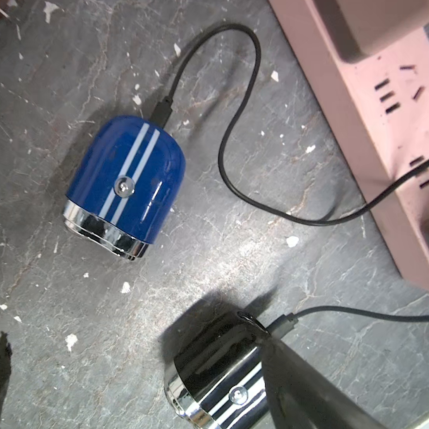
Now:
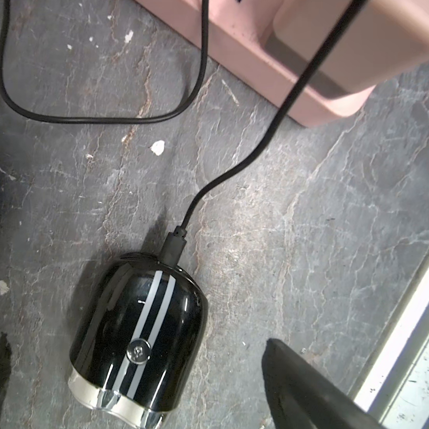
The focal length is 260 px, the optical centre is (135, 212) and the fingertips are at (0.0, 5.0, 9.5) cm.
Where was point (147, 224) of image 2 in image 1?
[257, 292]
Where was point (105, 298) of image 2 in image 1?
[222, 342]
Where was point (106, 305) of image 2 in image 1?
[220, 347]
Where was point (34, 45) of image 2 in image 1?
[235, 118]
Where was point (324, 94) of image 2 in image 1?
out of view
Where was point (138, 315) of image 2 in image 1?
[249, 371]
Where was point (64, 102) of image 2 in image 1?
[239, 173]
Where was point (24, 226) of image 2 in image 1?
[164, 250]
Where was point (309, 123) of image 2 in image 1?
[407, 278]
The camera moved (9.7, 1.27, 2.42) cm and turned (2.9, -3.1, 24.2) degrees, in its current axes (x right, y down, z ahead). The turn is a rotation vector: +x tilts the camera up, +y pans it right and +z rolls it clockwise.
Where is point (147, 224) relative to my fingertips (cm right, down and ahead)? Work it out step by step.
Same point in image 1: (257, 292)
Lens distortion: small
Corrected for the turn = (257, 292) rotated by (-2.9, 3.1, -24.2) degrees = (302, 246)
Disparity in x = 302 - 147 = 155 px
Pixels from centre = 302 - 135 = 167 px
Depth = (focal length · move right - pixels from centre · move ahead) / disparity = (260 · 9.7 - 167 · 2.42) / 155 = (2522 - 404.14) / 155 = 2117.86 / 155 = 13.7 cm
Right of the camera = (x - centre x) · depth / focal length = (147 - 135) · 13.7 / 260 = 0.6 cm
Down from the camera = (y - centre y) · depth / focal length = (224 - 212) · 13.7 / 260 = 0.6 cm
From the fingertips = (right, down, depth) - fingertips = (0.6, 0.6, 13.7) - (0.0, 5.0, 9.5) = (0.6, -4.4, 4.2) cm
Between the fingers? no
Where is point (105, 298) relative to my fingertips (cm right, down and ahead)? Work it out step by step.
Same point in image 1: (222, 342)
Lens distortion: small
Corrected for the turn = (222, 342) rotated by (-2.9, 3.1, -24.2) degrees = (291, 309)
Disparity in x = 291 - 105 = 186 px
Pixels from centre = 291 - 135 = 156 px
Depth = (focal length · move right - pixels from centre · move ahead) / disparity = (260 · 9.7 - 156 · 2.42) / 186 = (2522 - 377.52) / 186 = 2144.48 / 186 = 11.5 cm
Right of the camera ≈ -1.3 cm
Down from the camera ≈ 3.6 cm
From the fingertips = (right, down, depth) - fingertips = (-1.3, 3.6, 11.5) - (0.0, 5.0, 9.5) = (-1.3, -1.4, 2.0) cm
Between the fingers? no
